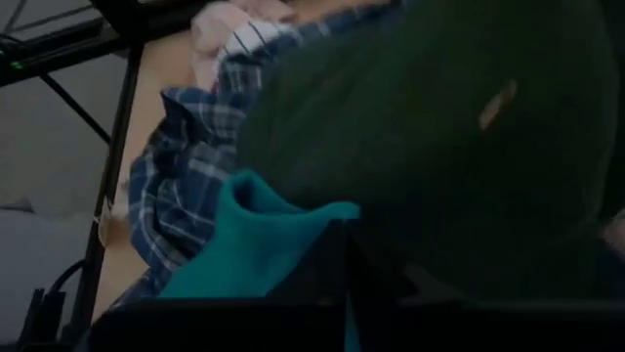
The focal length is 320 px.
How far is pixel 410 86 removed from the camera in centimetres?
12.0

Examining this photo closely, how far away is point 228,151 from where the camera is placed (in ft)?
0.649

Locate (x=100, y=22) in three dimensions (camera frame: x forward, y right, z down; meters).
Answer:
(0.473, -0.324, -0.234)

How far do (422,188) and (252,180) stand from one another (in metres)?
0.066

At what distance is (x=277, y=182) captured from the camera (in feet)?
0.453

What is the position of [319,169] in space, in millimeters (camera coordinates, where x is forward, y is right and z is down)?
(127, 2, -3)

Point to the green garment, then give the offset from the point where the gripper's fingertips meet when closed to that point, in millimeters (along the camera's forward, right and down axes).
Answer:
(292, 230), offset (5, -18, 0)

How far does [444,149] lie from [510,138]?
23mm

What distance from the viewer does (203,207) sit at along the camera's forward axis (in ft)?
0.625

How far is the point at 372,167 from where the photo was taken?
118 millimetres

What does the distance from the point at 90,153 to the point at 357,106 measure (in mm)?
390

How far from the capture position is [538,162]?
0.111m

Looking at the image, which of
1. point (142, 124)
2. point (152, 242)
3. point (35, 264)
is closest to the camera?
point (152, 242)

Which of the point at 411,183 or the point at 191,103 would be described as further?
the point at 191,103

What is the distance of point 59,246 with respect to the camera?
306 mm

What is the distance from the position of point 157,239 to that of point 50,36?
490 mm

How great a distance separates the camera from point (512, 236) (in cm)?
11.6
